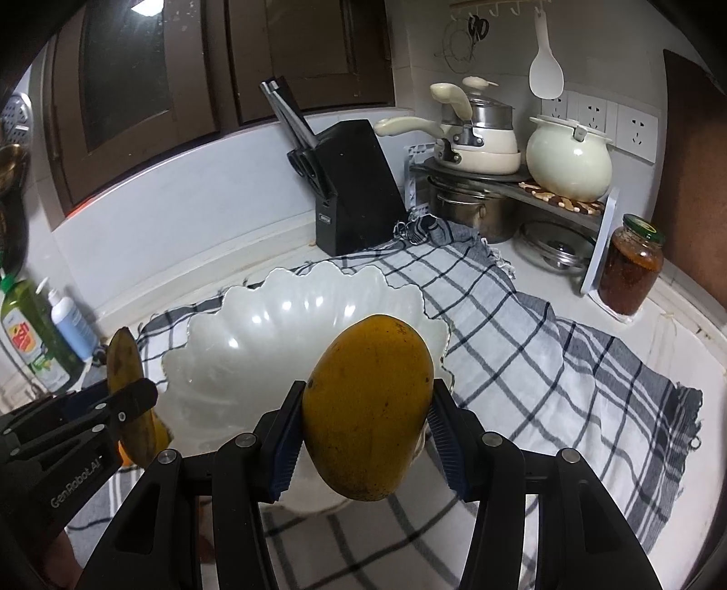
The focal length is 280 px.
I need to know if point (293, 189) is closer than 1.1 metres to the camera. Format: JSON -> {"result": true}
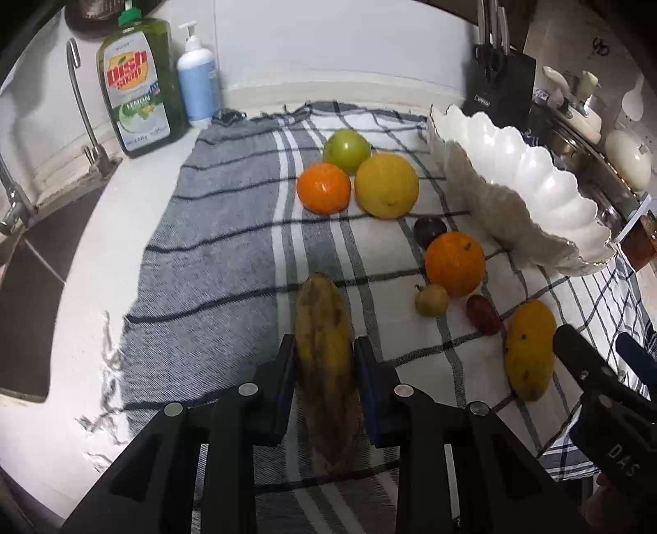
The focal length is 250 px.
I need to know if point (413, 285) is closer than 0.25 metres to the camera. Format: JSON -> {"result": true}
